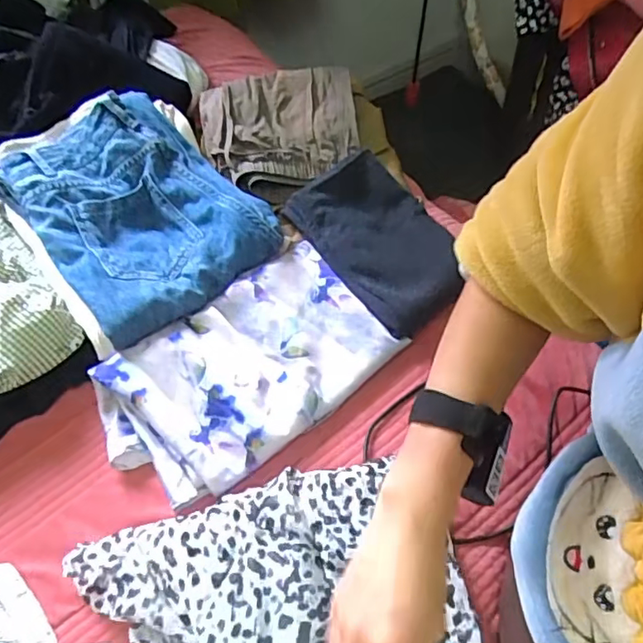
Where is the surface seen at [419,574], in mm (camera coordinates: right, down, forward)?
(61, 157, 339)

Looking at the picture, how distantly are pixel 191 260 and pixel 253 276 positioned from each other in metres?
0.077

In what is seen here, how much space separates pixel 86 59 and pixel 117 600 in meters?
0.717

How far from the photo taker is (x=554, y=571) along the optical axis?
417mm

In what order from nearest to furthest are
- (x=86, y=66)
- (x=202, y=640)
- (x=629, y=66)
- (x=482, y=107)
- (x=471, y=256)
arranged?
1. (x=629, y=66)
2. (x=471, y=256)
3. (x=202, y=640)
4. (x=86, y=66)
5. (x=482, y=107)

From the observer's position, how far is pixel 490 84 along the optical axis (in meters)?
1.629

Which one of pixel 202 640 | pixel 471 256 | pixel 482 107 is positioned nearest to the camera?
pixel 471 256

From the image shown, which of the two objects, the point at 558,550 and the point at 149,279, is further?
the point at 149,279

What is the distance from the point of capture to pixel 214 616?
47.9 centimetres

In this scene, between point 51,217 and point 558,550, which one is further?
point 51,217

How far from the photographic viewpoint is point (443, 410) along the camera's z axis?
379 millimetres

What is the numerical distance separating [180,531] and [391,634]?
0.280 meters

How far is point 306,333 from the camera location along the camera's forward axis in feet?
2.201

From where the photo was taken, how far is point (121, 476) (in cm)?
61.1

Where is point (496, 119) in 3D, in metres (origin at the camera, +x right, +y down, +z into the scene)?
(0.402, -0.457, 1.323)

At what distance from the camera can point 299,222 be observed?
2.488 ft

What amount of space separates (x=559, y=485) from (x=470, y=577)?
0.499ft

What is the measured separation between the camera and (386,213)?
0.740m

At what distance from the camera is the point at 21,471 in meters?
0.626

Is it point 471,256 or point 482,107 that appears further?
point 482,107

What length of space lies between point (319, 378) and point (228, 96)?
0.451m

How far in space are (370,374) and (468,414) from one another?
275mm

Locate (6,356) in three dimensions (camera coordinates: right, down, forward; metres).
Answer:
(-0.336, 0.040, 0.612)
